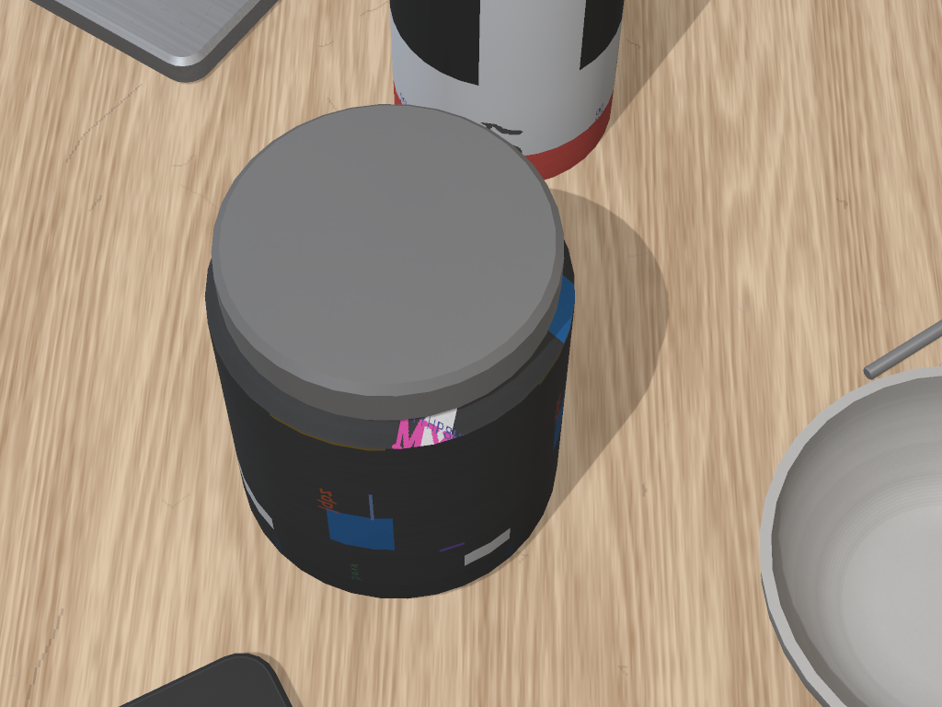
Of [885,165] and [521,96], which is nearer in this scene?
[521,96]

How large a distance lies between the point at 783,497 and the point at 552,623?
7.0cm

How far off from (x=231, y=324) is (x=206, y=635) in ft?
0.37

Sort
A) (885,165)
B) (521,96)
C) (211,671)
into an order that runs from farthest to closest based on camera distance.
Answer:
(885,165) → (521,96) → (211,671)

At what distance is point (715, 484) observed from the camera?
507mm

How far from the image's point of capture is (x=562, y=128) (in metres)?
0.54

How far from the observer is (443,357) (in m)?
0.40

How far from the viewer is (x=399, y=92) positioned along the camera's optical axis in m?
0.55

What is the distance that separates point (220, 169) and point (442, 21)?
98 mm

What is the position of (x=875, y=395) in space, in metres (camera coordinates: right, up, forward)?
(0.108, -0.011, 0.483)

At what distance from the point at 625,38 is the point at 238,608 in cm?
23.0

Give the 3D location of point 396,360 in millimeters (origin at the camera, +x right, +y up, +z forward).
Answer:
(-16, -2, 397)

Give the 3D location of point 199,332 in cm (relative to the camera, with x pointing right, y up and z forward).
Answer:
(-8.0, 0.6, 53.1)

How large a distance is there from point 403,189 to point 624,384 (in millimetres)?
127

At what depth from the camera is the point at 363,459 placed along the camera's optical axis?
0.41 meters

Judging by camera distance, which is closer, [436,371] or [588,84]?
[436,371]

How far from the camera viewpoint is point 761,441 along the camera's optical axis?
1.685 feet

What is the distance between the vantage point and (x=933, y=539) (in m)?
0.49

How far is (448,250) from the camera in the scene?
412 millimetres

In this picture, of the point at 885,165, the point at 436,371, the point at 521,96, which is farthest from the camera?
the point at 885,165

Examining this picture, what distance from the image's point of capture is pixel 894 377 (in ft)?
1.59

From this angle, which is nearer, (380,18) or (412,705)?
(412,705)

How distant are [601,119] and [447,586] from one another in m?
0.16
